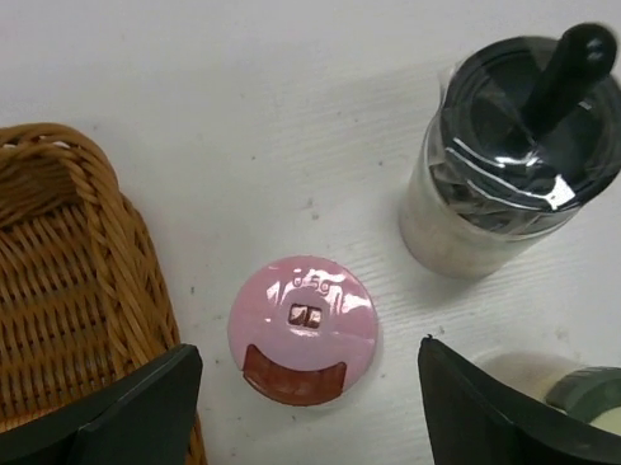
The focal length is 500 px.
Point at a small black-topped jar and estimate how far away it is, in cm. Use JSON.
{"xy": [527, 139], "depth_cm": 15.6}
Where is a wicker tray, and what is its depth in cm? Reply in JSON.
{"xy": [38, 277], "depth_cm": 25.9}
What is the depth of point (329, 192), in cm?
27.1
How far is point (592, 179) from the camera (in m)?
0.16
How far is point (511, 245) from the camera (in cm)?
19.1
